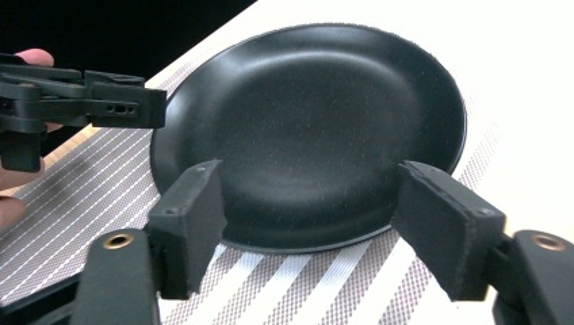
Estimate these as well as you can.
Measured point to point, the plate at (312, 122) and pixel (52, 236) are 20.4 cm apart.
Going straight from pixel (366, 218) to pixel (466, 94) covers 13.9 cm.
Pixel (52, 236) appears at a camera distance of 20.8 cm.
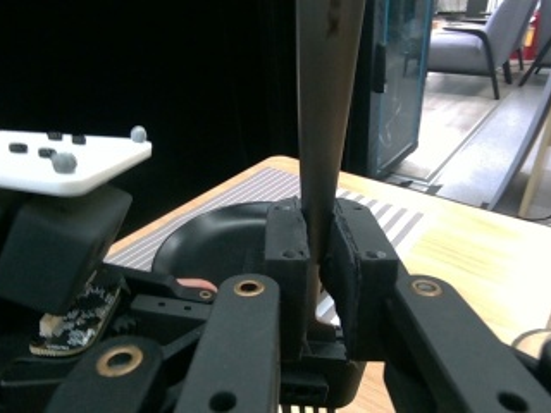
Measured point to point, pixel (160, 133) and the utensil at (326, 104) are 130.7 cm apart.
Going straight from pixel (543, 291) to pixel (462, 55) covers 300.6 cm.
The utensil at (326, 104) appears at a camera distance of 7.1 cm.
